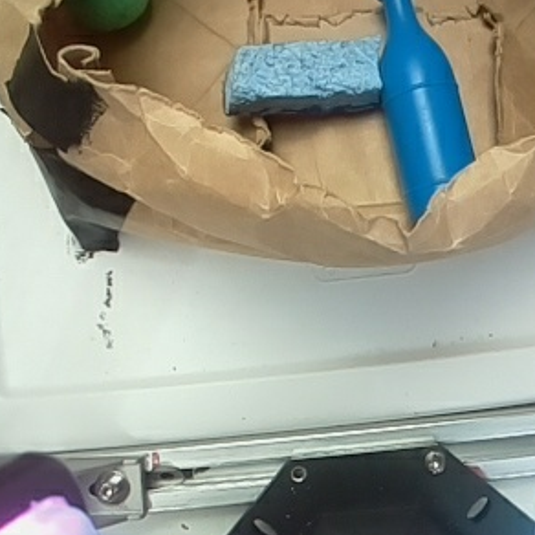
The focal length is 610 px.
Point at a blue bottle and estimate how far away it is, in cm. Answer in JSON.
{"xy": [420, 107], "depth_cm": 25.5}
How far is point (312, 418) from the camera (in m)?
0.277
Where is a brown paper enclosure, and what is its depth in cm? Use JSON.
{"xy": [200, 187], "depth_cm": 16.4}
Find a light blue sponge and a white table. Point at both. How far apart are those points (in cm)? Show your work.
Light blue sponge: at (305, 77), depth: about 25.2 cm
White table: at (347, 343), depth: about 27.8 cm
Offset across the image: about 11.5 cm
Depth offset = 27.8 - 25.2 = 2.6 cm
Total distance = sqrt(offset across the image^2 + depth offset^2) = sqrt(11.5^2 + 2.6^2) = 11.8 cm
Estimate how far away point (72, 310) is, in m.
0.284
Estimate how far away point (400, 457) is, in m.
0.268
